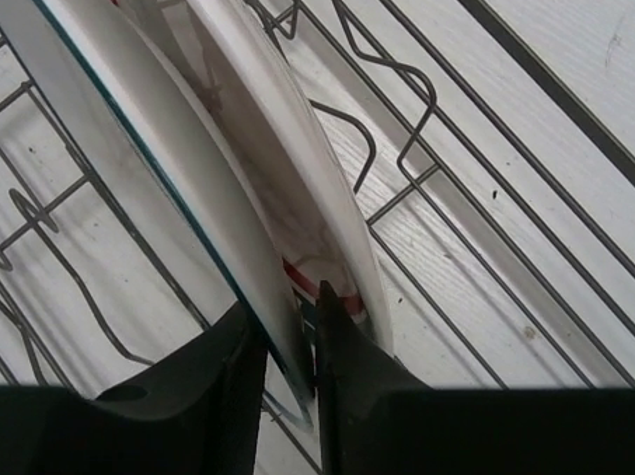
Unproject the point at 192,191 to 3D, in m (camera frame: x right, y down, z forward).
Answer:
(-0.023, -0.009, 0.101)

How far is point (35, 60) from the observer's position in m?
0.198

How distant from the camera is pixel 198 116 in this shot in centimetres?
11.5

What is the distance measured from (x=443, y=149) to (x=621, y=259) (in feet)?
0.346

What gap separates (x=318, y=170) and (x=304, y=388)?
53 millimetres

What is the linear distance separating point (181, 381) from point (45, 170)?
0.264 meters

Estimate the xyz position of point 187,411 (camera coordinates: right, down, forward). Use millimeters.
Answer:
(-15, 20, 64)

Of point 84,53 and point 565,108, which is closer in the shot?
point 84,53

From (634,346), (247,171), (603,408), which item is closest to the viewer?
(603,408)

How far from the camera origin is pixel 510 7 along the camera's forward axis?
294mm

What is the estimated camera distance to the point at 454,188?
0.947 ft

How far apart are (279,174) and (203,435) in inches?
2.95

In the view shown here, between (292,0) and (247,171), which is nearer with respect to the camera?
(247,171)

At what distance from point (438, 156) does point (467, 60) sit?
0.179ft

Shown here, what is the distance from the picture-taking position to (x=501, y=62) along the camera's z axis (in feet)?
0.958

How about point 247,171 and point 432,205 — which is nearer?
point 247,171

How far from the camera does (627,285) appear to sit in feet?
0.909

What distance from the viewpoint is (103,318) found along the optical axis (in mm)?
292

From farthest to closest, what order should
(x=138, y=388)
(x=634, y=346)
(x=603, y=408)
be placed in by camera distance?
(x=634, y=346)
(x=138, y=388)
(x=603, y=408)

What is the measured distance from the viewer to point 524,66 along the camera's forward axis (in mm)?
291

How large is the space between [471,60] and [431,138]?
4.8cm

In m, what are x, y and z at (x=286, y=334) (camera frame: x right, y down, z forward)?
(-0.007, 0.022, 0.123)

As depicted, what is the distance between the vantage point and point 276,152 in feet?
0.404
